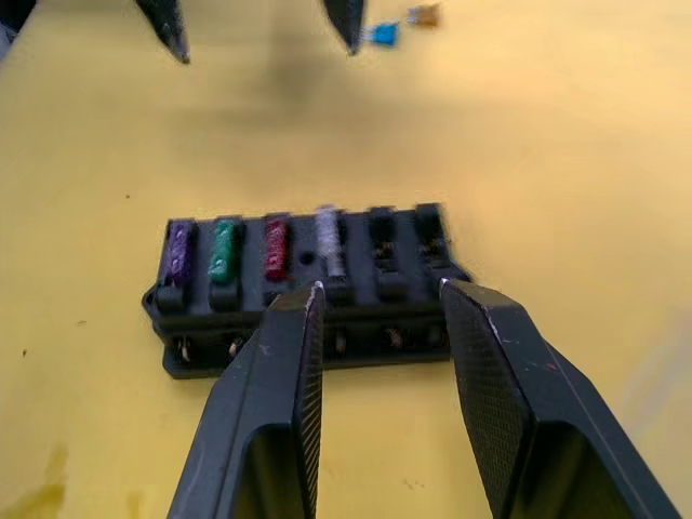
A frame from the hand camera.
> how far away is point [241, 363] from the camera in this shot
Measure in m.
0.068 m, roughly.
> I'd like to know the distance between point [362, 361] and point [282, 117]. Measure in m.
They're about 0.124 m apart.
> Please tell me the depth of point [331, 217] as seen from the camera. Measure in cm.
Looks like 14.3 cm.
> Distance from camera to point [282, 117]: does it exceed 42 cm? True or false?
False
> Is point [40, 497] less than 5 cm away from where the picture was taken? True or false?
False
